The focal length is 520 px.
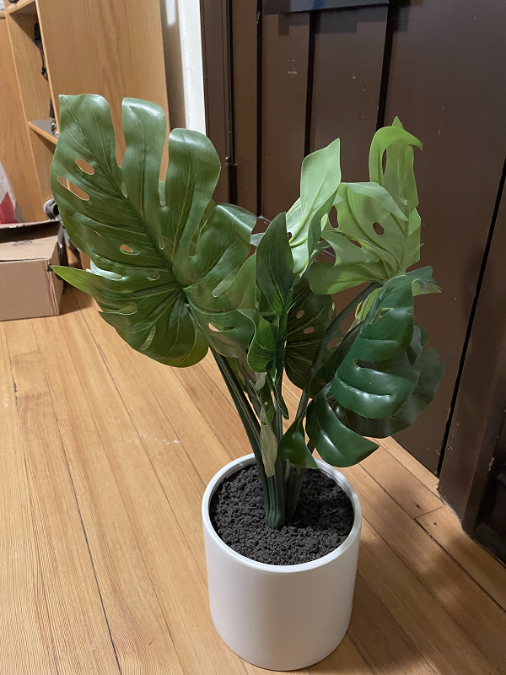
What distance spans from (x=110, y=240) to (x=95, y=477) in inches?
31.3

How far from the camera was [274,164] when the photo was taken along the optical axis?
1.45 meters

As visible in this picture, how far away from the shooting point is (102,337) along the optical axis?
5.58 feet

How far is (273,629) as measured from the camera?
0.74 metres

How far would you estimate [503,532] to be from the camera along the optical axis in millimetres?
954

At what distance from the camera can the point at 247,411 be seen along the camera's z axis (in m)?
0.68

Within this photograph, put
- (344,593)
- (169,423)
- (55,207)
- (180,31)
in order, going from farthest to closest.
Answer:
(55,207) > (180,31) > (169,423) > (344,593)

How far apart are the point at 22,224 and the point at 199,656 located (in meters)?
1.65

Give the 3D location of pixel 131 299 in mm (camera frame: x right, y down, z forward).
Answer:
(-129, -40, 557)

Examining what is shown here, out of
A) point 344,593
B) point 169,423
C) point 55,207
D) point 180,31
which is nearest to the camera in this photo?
point 344,593

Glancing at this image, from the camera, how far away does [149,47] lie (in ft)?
5.41

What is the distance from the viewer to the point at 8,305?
1.79 meters

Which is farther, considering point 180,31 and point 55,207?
point 55,207

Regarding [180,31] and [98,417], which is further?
[180,31]

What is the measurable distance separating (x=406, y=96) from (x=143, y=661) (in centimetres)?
106

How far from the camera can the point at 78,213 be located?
0.49 metres

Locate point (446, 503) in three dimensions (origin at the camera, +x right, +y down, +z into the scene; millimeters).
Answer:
(401, 344, 1081)

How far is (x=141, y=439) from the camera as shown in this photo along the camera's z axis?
1.26 meters

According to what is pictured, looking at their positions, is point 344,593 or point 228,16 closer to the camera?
point 344,593

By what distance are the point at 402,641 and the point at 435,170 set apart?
2.60 feet

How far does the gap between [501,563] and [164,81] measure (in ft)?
5.33

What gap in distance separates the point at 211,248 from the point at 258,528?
0.44 meters

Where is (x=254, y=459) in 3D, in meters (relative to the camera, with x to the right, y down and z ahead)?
(0.00, 0.20, 0.84)
